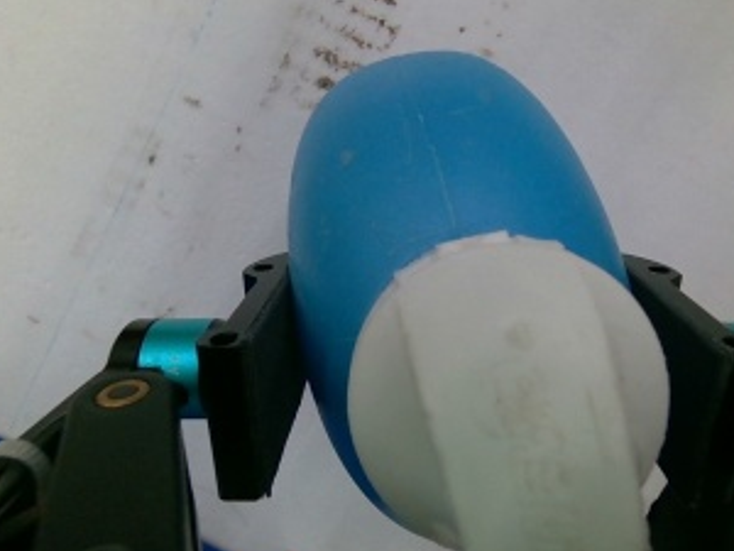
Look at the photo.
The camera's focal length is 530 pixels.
[INFO] depth to pixel x=285, y=182: 25 centimeters
[INFO] pixel x=451, y=37 z distance from camera: 23 centimeters
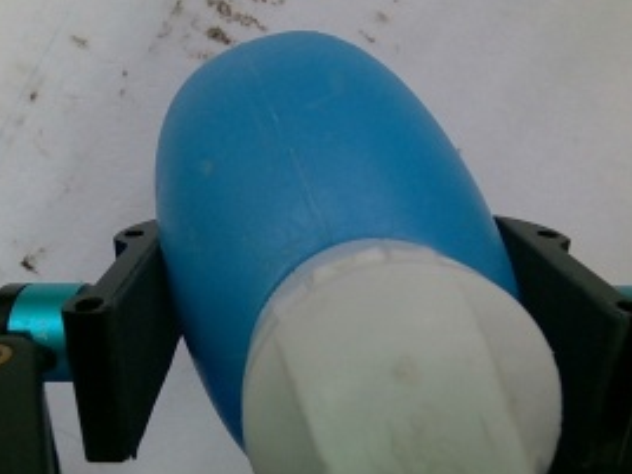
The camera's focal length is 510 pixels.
[INFO] depth to pixel x=286, y=29: 23 centimeters
[INFO] pixel x=494, y=182 z distance from camera: 24 centimeters
